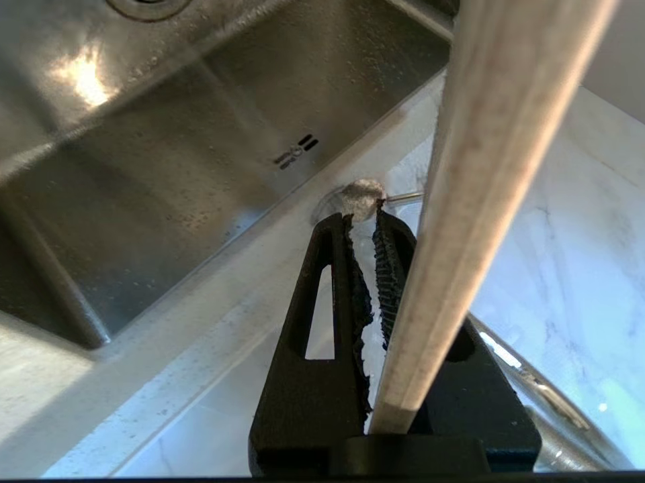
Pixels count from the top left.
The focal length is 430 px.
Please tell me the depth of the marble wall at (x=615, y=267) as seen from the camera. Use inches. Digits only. 19.2
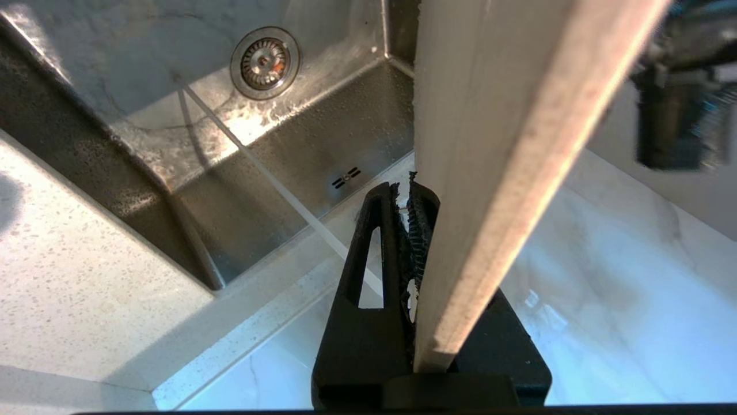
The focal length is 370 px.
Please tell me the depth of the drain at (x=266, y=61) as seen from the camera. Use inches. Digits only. 22.1
